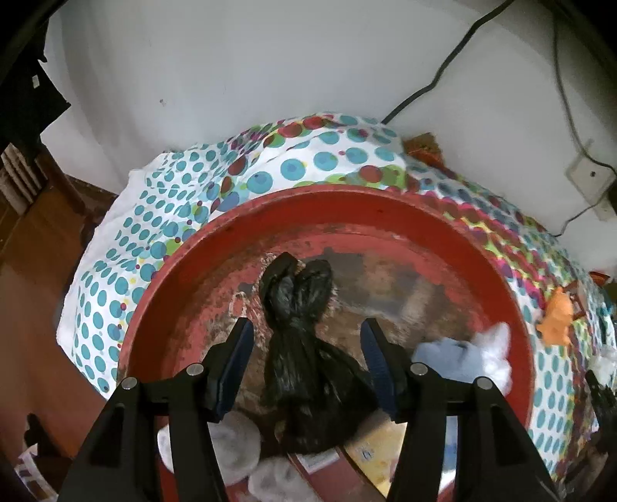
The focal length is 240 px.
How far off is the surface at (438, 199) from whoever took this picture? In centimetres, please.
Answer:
24.7 cm, roughly.
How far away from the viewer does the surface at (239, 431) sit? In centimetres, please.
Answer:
Looks like 9.5 cm.
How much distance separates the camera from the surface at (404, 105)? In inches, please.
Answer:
Roughly 9.6 in from the viewpoint.
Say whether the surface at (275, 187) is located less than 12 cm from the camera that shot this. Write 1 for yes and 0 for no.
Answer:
0
